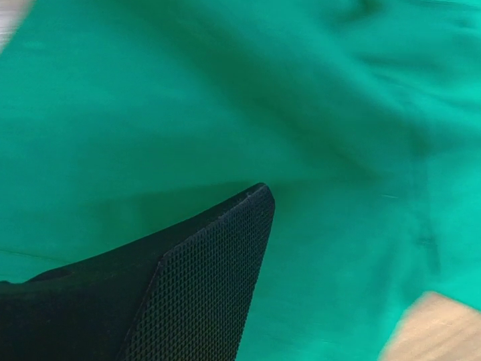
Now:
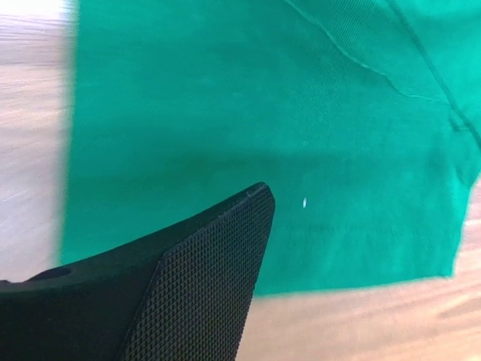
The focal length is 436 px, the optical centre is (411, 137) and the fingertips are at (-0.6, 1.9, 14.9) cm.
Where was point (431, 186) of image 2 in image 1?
[369, 293]
